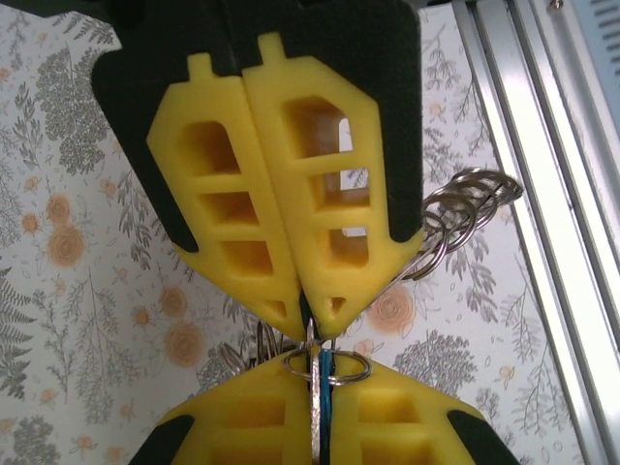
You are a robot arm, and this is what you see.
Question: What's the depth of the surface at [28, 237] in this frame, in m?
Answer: 0.409 m

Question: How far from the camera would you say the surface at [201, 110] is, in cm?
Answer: 6.1 cm

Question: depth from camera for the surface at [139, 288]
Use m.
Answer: 0.373 m

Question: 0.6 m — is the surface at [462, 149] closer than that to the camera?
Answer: yes

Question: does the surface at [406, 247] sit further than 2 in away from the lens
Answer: yes

